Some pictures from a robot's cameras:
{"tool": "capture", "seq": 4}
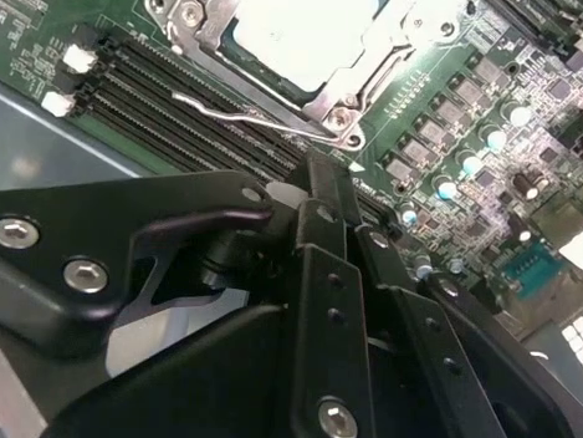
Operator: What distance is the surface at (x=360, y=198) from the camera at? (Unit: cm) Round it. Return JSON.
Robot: {"estimate_cm": 22}
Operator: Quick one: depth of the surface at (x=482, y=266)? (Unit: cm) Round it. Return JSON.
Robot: {"estimate_cm": 25}
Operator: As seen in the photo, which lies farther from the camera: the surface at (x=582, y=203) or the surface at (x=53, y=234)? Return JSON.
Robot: {"estimate": "surface at (x=582, y=203)"}
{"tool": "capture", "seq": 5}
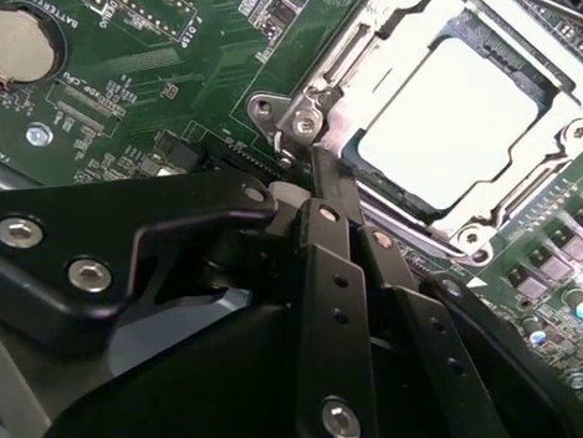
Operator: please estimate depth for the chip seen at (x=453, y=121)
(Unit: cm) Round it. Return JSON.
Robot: {"estimate_cm": 15}
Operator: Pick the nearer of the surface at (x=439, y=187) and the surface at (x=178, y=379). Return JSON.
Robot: {"estimate": "surface at (x=178, y=379)"}
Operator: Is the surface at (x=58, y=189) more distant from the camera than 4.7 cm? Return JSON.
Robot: {"estimate": true}
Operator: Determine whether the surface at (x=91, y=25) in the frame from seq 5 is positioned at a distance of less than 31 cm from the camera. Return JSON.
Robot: {"estimate": true}
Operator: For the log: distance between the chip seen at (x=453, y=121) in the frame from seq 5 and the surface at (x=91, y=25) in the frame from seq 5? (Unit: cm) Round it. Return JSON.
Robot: {"estimate_cm": 11}
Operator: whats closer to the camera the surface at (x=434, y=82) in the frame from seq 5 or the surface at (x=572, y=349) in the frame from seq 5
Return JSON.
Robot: {"estimate": "surface at (x=434, y=82) in the frame from seq 5"}
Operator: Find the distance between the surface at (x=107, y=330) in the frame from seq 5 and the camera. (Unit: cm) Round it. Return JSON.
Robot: {"estimate_cm": 7}
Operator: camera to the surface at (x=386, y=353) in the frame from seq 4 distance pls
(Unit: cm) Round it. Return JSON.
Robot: {"estimate_cm": 9}
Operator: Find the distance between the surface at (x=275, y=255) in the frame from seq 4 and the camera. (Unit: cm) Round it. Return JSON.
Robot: {"estimate_cm": 11}
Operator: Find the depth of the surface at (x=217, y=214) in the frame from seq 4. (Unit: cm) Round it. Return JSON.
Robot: {"estimate_cm": 10}
